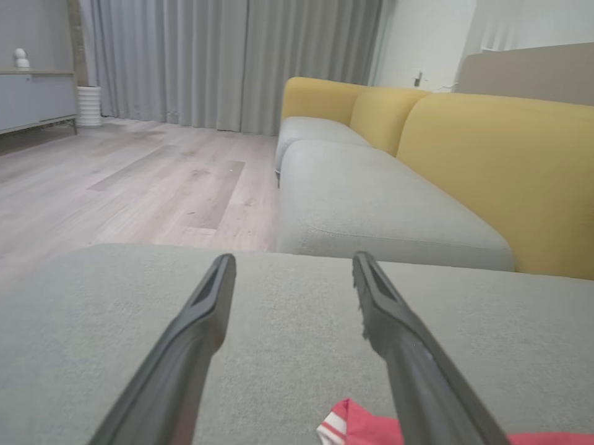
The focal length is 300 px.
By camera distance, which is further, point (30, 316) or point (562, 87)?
point (562, 87)

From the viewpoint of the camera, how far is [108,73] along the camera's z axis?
11.073 ft

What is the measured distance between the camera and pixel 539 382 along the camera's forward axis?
289 millimetres

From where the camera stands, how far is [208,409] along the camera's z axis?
23.0cm

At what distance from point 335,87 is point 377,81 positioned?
28.24 inches

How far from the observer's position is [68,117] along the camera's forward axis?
7.947 feet

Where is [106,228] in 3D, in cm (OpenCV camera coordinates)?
(-76.6, 2.6, 119.4)

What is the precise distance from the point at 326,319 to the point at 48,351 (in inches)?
10.85

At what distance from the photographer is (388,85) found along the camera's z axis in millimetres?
2829

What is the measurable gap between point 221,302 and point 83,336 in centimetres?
28.8

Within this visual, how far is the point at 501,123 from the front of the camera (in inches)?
36.32

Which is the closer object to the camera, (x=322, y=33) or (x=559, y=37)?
(x=559, y=37)

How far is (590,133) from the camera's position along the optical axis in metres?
0.654

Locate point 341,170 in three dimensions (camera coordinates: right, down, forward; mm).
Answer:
(152, -175, 1043)

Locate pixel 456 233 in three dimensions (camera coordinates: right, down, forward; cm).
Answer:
(38.3, 2.6, 72.9)

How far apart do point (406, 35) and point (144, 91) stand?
281.5cm

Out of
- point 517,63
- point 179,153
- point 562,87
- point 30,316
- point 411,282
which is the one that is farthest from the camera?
point 179,153

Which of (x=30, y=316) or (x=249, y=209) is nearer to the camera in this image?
(x=30, y=316)

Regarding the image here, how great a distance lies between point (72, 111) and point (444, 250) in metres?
2.993

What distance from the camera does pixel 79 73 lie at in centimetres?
272.7

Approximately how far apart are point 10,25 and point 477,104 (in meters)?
3.126

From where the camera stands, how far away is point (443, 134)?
1.229m

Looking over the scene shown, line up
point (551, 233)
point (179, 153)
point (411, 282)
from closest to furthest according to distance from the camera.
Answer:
point (411, 282), point (551, 233), point (179, 153)
